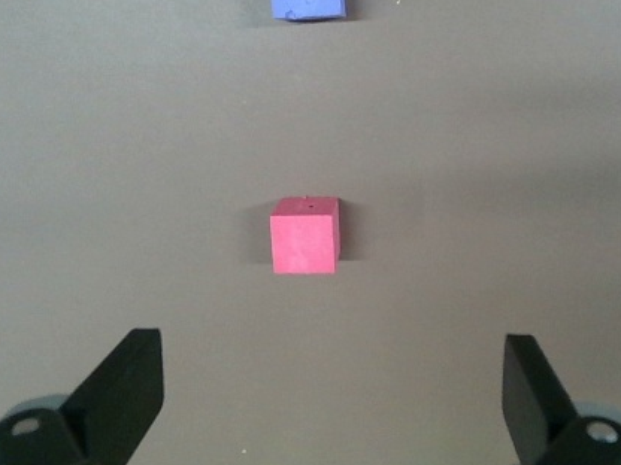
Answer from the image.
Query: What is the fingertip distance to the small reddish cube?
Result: 389 millimeters
